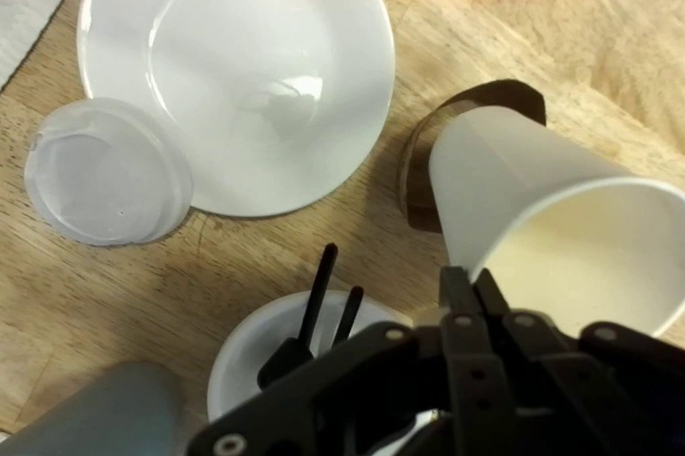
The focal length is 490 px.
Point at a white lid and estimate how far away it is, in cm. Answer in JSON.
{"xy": [106, 165], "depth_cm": 26.4}
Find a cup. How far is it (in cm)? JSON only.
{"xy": [587, 236], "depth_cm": 22.3}
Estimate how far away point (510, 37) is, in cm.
29.9
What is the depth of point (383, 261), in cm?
32.8
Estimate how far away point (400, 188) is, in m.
0.30
